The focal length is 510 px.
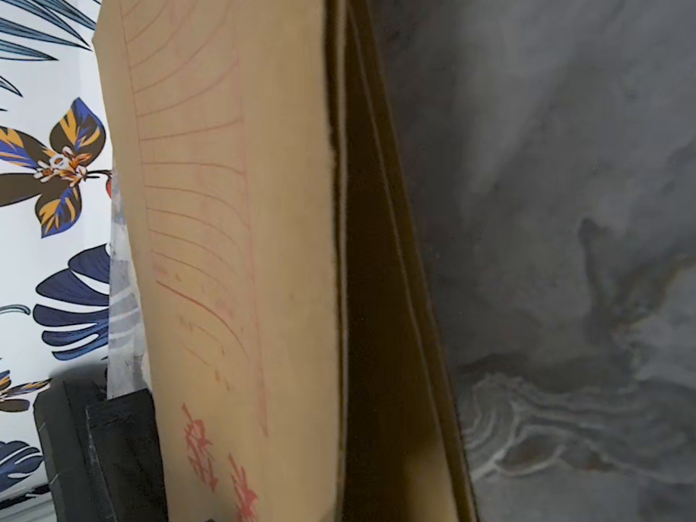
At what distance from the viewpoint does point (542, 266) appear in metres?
0.09

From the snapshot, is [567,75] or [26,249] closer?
[567,75]

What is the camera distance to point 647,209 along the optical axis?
76 mm

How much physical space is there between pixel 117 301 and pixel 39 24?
0.22m

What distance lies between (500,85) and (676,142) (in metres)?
0.03

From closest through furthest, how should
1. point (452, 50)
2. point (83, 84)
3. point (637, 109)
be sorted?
point (637, 109), point (452, 50), point (83, 84)

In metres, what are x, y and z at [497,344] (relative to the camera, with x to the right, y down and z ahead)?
(0.029, 0.016, 0.101)

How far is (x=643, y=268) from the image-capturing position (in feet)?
0.25

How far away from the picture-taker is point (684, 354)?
0.241 feet

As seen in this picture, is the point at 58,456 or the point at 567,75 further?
the point at 58,456

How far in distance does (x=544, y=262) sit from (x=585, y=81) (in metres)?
0.03

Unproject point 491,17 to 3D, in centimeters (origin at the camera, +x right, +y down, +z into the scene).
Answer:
(2.5, -4.0, 9.4)

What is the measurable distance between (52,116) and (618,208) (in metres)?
0.41

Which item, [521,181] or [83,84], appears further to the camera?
[83,84]

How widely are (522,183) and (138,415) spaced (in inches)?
13.75

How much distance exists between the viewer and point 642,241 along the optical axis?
0.252ft

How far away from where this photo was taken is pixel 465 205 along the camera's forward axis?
0.10 meters

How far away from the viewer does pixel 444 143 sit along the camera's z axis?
0.347 ft

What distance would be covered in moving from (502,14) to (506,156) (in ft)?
0.07

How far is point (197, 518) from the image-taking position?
10.97 inches

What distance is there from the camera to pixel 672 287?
7.4 cm

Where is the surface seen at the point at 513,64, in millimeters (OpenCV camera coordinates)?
(28, -31, 91)

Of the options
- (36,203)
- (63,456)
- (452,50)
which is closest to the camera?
(452,50)
